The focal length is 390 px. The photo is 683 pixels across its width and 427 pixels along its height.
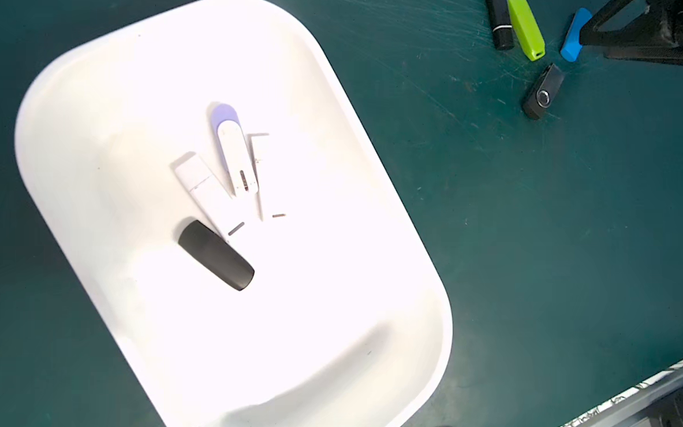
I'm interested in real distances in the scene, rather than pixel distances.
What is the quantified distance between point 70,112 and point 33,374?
14.1 cm

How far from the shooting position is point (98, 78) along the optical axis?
0.647 feet

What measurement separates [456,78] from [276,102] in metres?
0.159

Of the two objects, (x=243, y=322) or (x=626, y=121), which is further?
(x=626, y=121)

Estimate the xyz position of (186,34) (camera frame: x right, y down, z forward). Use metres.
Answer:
(-0.089, -0.095, 0.215)

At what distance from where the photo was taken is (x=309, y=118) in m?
0.261

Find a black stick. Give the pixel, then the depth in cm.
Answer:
(215,262), 24.5 cm

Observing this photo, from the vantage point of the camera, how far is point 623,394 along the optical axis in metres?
0.376

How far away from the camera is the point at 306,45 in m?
0.213

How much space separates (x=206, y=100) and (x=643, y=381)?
1.495 feet

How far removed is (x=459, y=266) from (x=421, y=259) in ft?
0.339

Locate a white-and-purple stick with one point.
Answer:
(233, 148)

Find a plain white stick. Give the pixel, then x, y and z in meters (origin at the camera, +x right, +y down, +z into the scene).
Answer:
[202, 188], at (-0.092, -0.016, 0.251)

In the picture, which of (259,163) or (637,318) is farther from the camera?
(637,318)

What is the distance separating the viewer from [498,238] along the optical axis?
13.24 inches

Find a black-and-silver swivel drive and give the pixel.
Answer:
(542, 92)

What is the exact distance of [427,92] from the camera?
32.0cm

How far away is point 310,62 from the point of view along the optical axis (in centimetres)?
22.2

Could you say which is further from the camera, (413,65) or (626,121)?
(626,121)

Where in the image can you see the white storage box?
(315, 351)

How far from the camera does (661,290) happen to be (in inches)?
15.80

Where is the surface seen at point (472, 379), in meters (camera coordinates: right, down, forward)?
(0.104, 0.124, 0.320)
